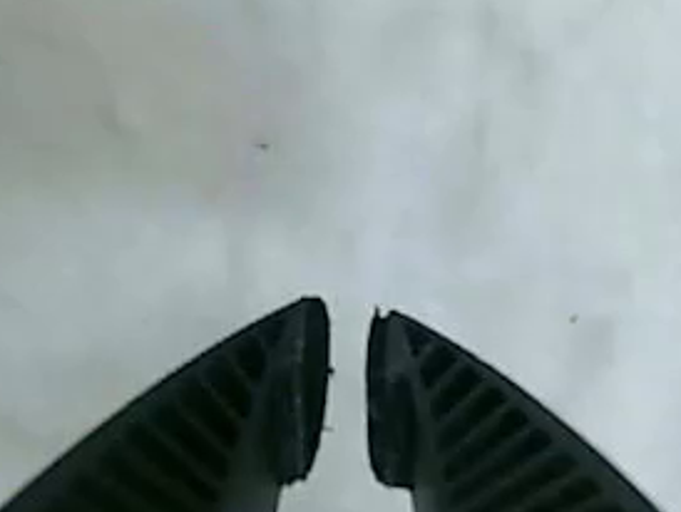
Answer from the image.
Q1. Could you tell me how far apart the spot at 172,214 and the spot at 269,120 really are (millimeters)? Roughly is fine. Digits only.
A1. 20

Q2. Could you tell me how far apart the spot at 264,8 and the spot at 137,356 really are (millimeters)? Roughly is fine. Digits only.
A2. 58

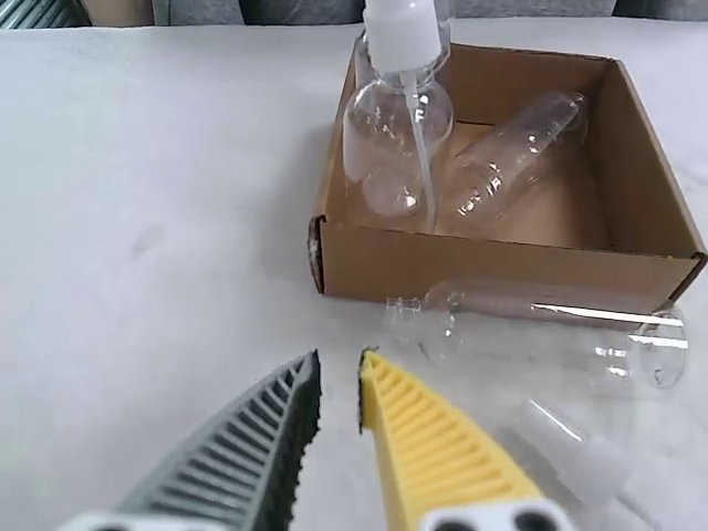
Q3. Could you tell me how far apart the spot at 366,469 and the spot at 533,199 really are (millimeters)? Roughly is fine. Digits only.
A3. 198

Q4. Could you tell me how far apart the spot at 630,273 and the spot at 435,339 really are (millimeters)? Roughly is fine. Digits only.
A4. 93

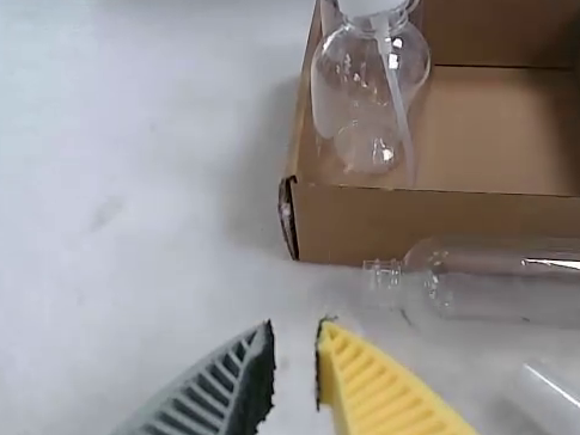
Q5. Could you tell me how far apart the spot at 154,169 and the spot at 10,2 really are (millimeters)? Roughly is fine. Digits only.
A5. 267

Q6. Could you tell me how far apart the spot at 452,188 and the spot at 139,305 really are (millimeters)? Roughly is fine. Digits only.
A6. 174

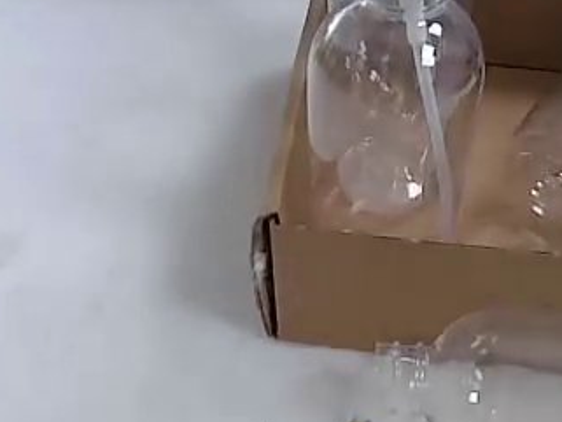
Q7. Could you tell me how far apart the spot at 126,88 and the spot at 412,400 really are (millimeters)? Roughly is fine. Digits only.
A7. 206

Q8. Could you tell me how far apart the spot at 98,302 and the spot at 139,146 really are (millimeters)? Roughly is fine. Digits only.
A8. 84

